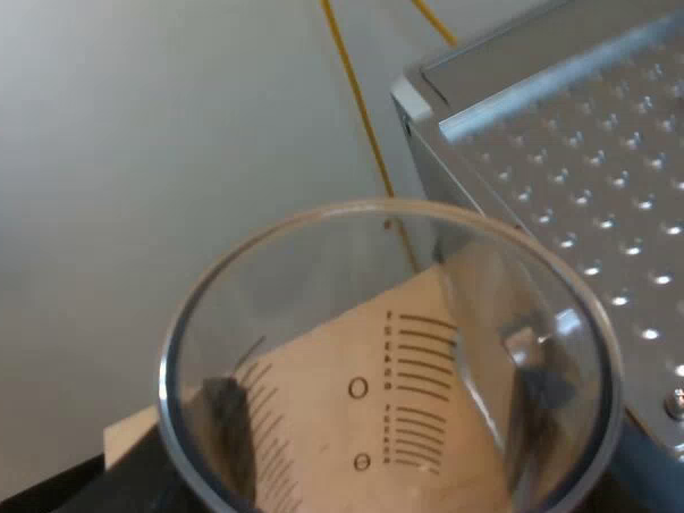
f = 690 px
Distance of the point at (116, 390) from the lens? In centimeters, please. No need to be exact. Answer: 136 cm
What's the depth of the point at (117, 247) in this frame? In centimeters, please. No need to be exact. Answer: 115 cm
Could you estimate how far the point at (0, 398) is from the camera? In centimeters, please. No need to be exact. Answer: 128 cm
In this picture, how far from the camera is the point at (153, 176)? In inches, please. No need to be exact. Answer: 43 in
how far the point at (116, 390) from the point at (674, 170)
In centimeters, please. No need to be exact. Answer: 125 cm
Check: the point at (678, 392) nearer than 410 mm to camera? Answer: yes
